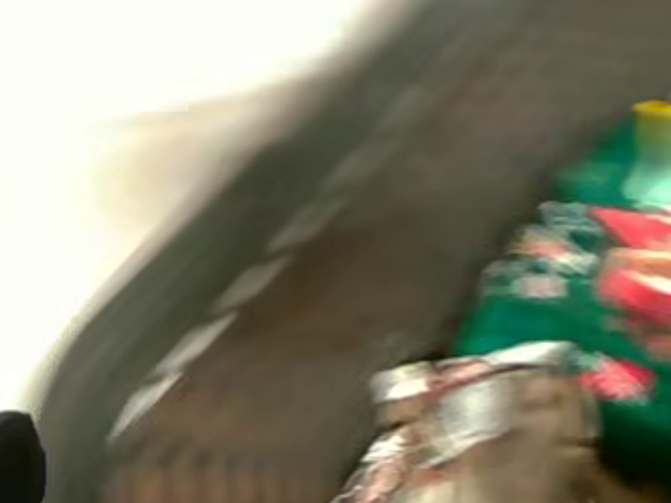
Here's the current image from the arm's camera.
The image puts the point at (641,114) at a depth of 0.396 m.
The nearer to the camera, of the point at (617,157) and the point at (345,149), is the point at (345,149).
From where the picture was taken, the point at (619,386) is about 0.351 m away.
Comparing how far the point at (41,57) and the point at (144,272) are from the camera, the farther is the point at (41,57).
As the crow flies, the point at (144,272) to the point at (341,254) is 0.099 m.
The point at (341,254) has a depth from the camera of 0.332 m.
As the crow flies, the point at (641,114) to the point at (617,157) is 0.038 m.
